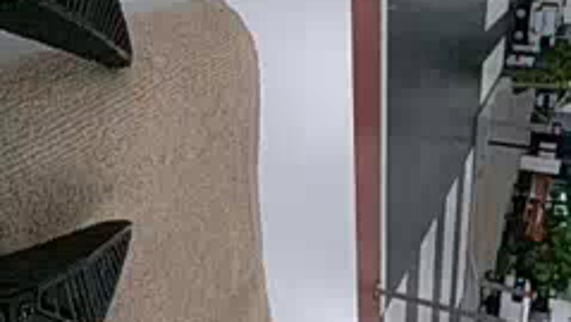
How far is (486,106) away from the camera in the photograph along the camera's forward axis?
6.546m

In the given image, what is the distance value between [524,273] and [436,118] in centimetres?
656.2

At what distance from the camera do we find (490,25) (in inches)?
250.55

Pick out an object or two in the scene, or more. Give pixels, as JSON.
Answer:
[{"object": "towel", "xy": [192, 134]}]

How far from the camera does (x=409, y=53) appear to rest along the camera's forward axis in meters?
3.567

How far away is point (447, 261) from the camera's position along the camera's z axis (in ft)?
18.713

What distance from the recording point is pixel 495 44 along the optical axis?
699.9 cm

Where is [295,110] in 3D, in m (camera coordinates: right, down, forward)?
(0.008, -0.038, 0.391)

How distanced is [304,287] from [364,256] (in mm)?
2959

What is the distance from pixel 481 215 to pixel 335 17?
25.287 feet

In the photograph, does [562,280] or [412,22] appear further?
[562,280]

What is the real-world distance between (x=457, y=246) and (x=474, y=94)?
6.003 ft

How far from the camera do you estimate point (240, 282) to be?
34.8cm

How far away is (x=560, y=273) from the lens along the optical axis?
9.544m

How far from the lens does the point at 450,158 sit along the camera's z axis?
5175 millimetres

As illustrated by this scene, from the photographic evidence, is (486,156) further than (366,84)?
Yes

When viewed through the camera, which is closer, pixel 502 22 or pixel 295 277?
pixel 295 277

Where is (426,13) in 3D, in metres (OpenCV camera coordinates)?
(1.057, -1.110, 3.778)
